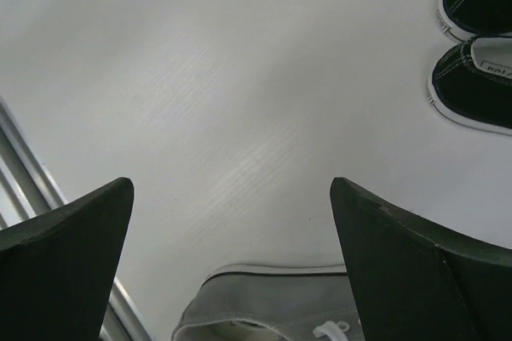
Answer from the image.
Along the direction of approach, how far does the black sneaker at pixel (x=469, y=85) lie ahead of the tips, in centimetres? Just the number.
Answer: 9.4
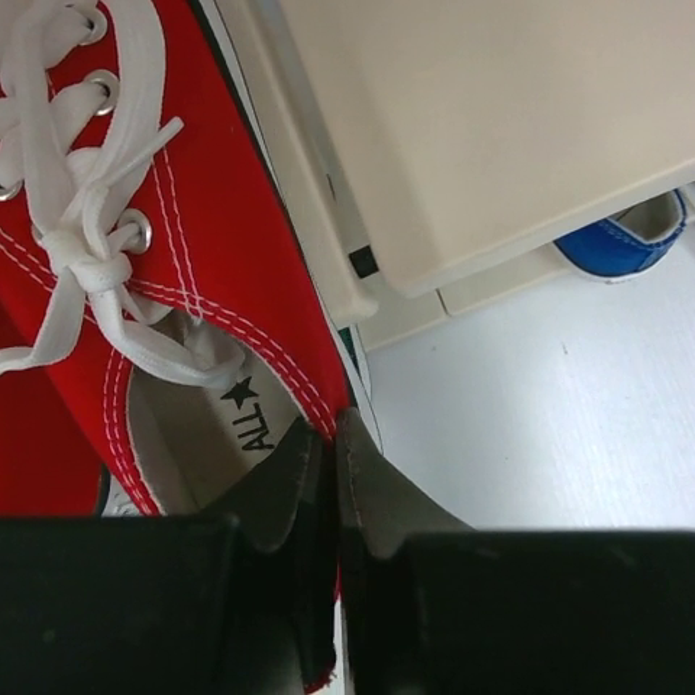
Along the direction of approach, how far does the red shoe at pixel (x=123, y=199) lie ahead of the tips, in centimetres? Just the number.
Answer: 2.2
